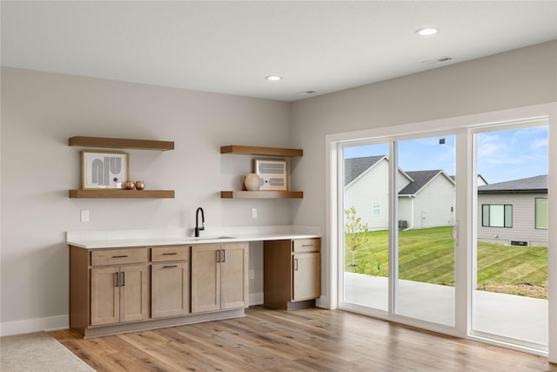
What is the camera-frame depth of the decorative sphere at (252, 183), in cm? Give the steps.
Edge pixels: (243, 182), (261, 182)
Real size across the line of sight ≈ 20.9 cm
Apparent size = 261 - 243 = 18 px
Focal length ≈ 560 px
Distance from the camera = focal length × real size / apparent size = 560 × 20.9 / 18 = 650.2 cm
